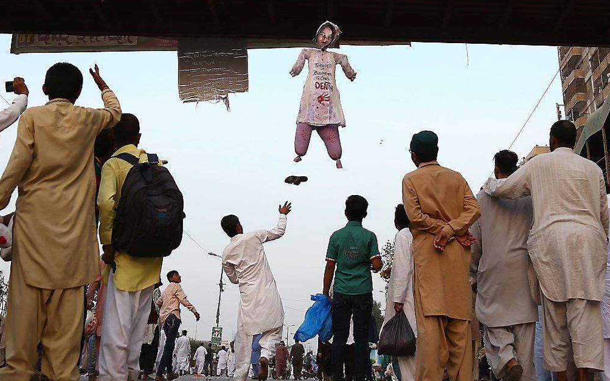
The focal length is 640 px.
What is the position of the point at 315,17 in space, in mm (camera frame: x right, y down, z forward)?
(130, -2054, 7589)

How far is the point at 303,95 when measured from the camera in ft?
26.9

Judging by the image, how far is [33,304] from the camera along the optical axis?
4274 millimetres

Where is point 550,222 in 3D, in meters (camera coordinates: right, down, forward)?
(2.05, 0.26, 5.33)

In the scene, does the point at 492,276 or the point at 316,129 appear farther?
the point at 316,129

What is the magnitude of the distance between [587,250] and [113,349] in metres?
3.86

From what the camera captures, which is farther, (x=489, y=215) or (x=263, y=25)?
(x=263, y=25)

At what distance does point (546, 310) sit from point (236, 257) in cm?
378

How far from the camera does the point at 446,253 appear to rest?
5279mm

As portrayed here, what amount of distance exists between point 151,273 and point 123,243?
38 centimetres

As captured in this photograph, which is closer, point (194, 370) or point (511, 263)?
point (511, 263)

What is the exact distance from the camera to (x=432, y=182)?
543 centimetres

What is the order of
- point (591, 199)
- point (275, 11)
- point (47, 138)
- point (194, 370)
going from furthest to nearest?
point (194, 370)
point (275, 11)
point (591, 199)
point (47, 138)

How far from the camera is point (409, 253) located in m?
6.51

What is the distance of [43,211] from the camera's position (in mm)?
4356

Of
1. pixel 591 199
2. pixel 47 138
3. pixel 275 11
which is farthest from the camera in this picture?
pixel 275 11

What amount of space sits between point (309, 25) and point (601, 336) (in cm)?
465

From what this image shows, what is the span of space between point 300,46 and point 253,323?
11.8 feet

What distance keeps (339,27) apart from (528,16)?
7.26 feet

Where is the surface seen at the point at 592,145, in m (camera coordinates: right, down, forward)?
(5.14, -0.81, 11.41)

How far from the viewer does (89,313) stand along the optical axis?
6791mm

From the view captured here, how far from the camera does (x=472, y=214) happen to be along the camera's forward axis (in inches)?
212

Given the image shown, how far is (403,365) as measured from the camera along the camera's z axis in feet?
20.8
